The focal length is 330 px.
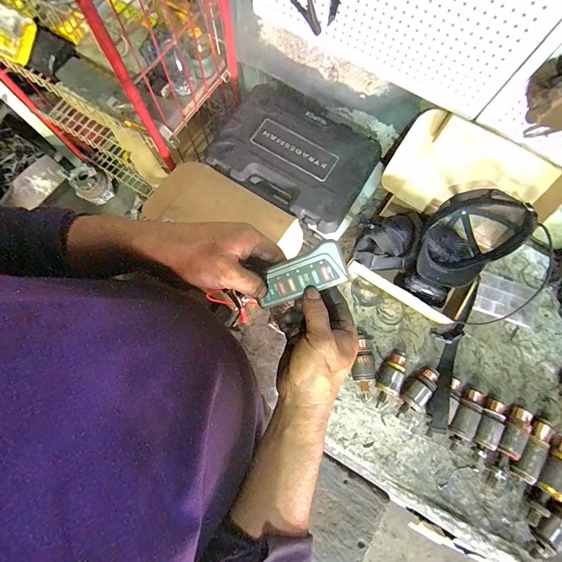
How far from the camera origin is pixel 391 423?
754mm

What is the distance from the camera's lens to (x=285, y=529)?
0.287 metres

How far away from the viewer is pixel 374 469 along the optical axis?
0.739 m

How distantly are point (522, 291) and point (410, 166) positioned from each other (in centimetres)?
41.2

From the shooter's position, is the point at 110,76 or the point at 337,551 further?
the point at 110,76

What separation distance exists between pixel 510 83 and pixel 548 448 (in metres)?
0.743

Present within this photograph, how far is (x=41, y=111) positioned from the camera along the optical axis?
3.570ft

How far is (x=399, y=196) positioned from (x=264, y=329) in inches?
18.14

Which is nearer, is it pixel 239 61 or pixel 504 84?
pixel 504 84

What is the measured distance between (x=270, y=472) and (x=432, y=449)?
1.975ft

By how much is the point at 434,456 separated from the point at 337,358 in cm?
60.6

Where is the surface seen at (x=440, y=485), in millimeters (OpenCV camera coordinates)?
(358, 458, 730)

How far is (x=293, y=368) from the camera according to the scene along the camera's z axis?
32.2cm

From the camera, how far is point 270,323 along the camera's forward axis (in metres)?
0.772

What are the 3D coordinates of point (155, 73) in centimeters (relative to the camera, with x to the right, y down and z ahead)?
(-29.2, -48.2, 75.6)

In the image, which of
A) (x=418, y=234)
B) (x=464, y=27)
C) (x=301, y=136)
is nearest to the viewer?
(x=464, y=27)

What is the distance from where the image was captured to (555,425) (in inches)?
29.78

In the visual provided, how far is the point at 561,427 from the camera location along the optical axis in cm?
75.5

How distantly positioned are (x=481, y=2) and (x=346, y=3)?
214mm

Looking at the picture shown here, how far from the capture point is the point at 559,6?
43.5 centimetres

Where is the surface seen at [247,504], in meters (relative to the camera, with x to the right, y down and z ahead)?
(-0.031, 0.205, 0.298)

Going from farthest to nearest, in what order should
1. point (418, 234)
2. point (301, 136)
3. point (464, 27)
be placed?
point (301, 136) → point (418, 234) → point (464, 27)
